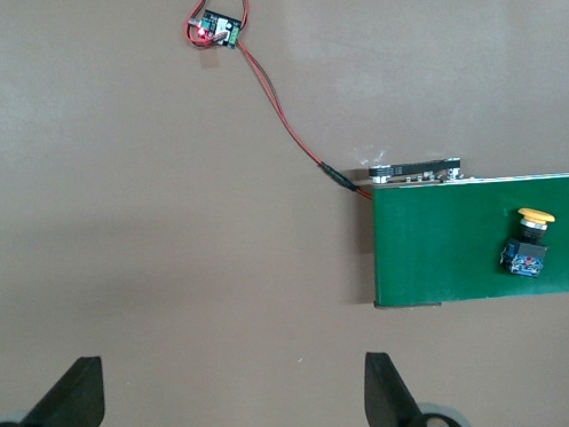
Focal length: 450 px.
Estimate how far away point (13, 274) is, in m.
0.61
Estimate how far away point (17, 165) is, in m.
0.59
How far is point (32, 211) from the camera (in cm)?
60.0
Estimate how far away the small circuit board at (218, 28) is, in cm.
57.4
